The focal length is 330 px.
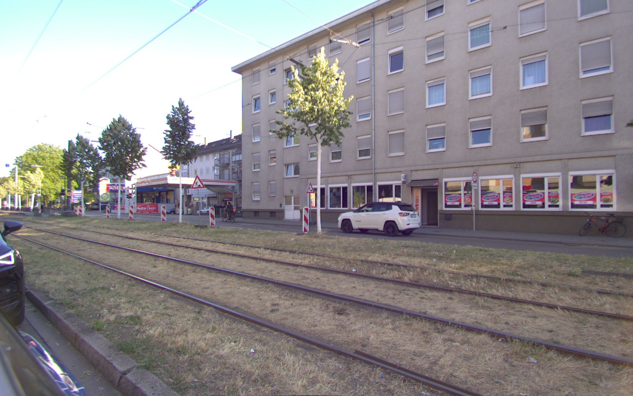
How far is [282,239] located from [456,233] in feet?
32.5

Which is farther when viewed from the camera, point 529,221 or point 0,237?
point 529,221

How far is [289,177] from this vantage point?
28.3m

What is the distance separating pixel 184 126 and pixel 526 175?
19.2 m

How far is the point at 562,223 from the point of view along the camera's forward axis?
1606 cm

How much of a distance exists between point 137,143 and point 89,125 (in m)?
9.44

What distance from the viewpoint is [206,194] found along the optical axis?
65256 mm

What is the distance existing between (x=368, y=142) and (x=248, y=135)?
13.5 metres

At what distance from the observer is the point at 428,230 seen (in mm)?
15101

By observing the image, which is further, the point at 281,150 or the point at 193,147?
the point at 281,150

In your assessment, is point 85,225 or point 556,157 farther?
point 85,225

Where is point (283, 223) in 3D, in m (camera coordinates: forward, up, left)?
(26.07, -2.06, 2.24)

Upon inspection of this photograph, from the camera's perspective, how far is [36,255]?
28.6ft

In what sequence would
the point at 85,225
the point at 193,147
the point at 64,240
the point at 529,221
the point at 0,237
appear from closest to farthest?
1. the point at 0,237
2. the point at 64,240
3. the point at 529,221
4. the point at 193,147
5. the point at 85,225

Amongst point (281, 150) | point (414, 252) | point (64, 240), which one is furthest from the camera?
point (281, 150)

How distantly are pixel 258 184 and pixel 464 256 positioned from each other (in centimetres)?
2442

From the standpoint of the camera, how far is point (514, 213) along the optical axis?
56.7 feet

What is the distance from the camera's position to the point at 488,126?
18302 millimetres

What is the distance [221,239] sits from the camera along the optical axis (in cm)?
1355

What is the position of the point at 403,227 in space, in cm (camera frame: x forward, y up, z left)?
(1512, -135, -423)

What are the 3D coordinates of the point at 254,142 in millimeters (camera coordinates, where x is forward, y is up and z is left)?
(31431, 5090, 5489)

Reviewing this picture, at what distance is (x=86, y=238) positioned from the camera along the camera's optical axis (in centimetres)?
1447

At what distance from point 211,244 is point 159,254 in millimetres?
2569
